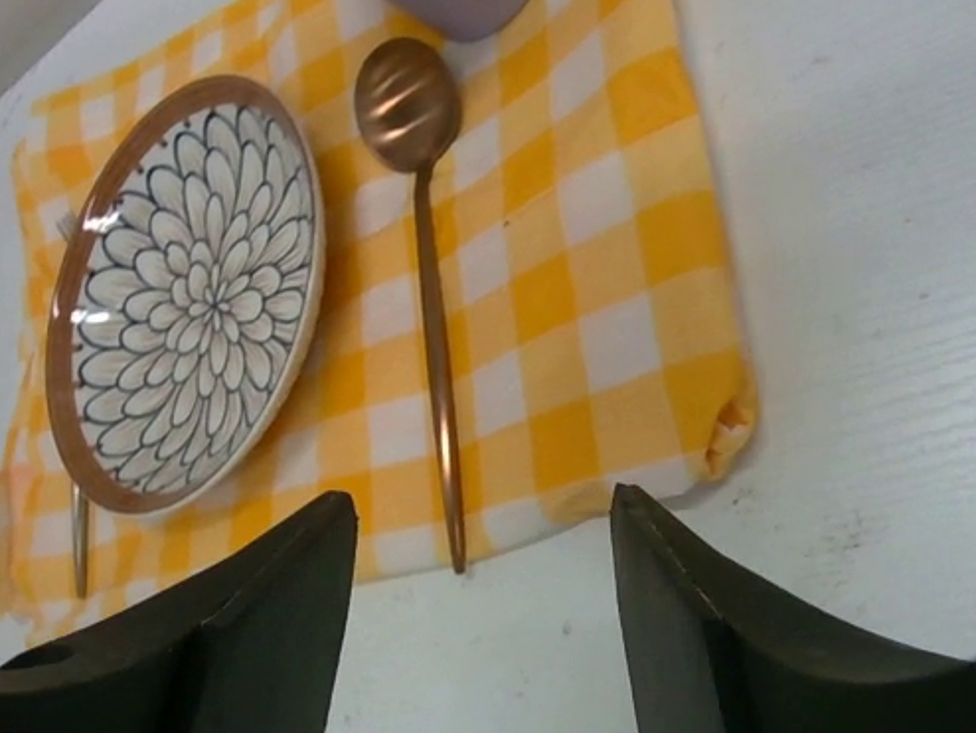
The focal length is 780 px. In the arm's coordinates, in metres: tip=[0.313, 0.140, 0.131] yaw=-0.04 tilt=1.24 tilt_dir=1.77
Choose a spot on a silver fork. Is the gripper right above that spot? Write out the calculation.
Silver fork: at (78, 526)
Spot straight below the gripper: (702, 551)
Gap right in the picture ~ -0.339 m
Gap up in the picture ~ 0.034 m
Picture right, in the arm's axes = (cos(yaw), sin(yaw)) = (cos(-0.04), sin(-0.04)) = (0.999, -0.040)
Picture up, in the arm's axes = (-sin(yaw), cos(yaw)) = (0.040, 0.999)
Move = gap right * picture right + gap up * picture up = -0.339 * (0.999, -0.040) + 0.034 * (0.040, 0.999) = (-0.337, 0.048) m
Target = tip + move = (0.313, 0.140) + (-0.337, 0.048) = (-0.024, 0.188) m
Distance to move = sqrt((-0.337)**2 + 0.048**2) = 0.340 m
Lined up (within 0.02 m)? 0.340 >= 0.02, so no
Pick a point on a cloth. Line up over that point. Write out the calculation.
Cloth: at (599, 364)
Spot straight below the gripper: (702, 551)
Gap right in the picture ~ -0.018 m
Gap up in the picture ~ 0.055 m
Picture right, in the arm's axes = (cos(yaw), sin(yaw)) = (cos(-0.04), sin(-0.04)) = (0.999, -0.040)
Picture up, in the arm's axes = (-sin(yaw), cos(yaw)) = (0.040, 0.999)
Move = gap right * picture right + gap up * picture up = -0.018 * (0.999, -0.040) + 0.055 * (0.040, 0.999) = (-0.016, 0.056) m
Target = tip + move = (0.313, 0.140) + (-0.016, 0.056) = (0.297, 0.196) m
Distance to move = sqrt((-0.016)**2 + 0.056**2) = 0.058 m
Lined up before the move (within 0.02 m)? 0.058 >= 0.02, so no
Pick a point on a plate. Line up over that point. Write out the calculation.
Plate: at (186, 295)
Spot straight below the gripper: (702, 551)
Gap right in the picture ~ -0.250 m
Gap up in the picture ~ 0.142 m
Picture right, in the arm's axes = (cos(yaw), sin(yaw)) = (cos(-0.04), sin(-0.04)) = (0.999, -0.040)
Picture up, in the arm's axes = (-sin(yaw), cos(yaw)) = (0.040, 0.999)
Move = gap right * picture right + gap up * picture up = -0.250 * (0.999, -0.040) + 0.142 * (0.040, 0.999) = (-0.244, 0.152) m
Target = tip + move = (0.313, 0.140) + (-0.244, 0.152) = (0.069, 0.292) m
Distance to move = sqrt((-0.244)**2 + 0.152**2) = 0.287 m
Lined up before the move (within 0.02 m)? 0.287 >= 0.02, so no
